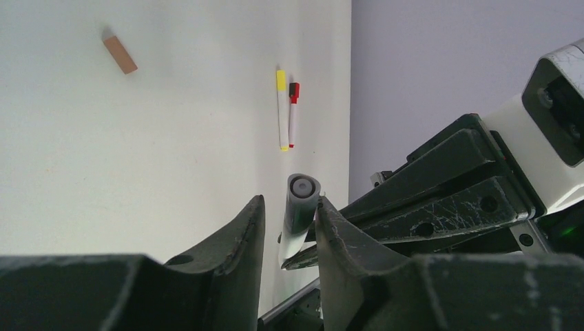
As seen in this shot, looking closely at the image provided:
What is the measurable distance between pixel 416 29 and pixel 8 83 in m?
0.695

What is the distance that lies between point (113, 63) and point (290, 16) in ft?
1.018

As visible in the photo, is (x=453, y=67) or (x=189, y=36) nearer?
(x=189, y=36)

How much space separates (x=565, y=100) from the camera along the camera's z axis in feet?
0.390

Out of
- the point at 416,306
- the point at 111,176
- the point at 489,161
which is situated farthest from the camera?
the point at 111,176

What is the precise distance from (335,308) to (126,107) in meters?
0.264

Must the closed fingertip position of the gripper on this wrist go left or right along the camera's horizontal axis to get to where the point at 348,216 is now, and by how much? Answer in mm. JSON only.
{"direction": "right", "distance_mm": 33}

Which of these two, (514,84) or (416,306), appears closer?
(416,306)

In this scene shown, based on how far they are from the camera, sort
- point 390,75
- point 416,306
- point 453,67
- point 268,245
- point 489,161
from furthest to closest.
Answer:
point 390,75, point 453,67, point 268,245, point 489,161, point 416,306

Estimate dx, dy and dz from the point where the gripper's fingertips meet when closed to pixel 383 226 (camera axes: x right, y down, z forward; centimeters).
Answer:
(5.1, 1.5, 1.3)

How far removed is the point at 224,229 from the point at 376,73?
68.8 cm

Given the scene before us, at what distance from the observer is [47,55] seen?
0.714ft

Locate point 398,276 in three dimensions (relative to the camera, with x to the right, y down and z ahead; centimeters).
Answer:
(1.5, 1.6, 4.2)

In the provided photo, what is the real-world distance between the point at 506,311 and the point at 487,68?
697 mm

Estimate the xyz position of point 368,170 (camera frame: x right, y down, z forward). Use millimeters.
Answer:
(183, 10, 722)

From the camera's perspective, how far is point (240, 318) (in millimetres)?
79

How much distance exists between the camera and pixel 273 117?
17.72 inches

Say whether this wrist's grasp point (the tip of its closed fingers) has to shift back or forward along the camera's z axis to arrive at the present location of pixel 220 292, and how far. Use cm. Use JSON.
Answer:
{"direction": "back", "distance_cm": 9.2}

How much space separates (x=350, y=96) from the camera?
0.738 m

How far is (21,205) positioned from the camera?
0.208 m

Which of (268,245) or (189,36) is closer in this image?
(189,36)

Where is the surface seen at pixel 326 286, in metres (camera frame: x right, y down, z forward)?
(0.011, 0.040, 0.099)

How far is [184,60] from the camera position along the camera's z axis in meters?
0.316

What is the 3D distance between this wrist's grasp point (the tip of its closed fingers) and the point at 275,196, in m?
0.314

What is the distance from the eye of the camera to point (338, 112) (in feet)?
2.090

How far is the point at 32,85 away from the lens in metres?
0.211

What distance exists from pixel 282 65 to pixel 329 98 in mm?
167
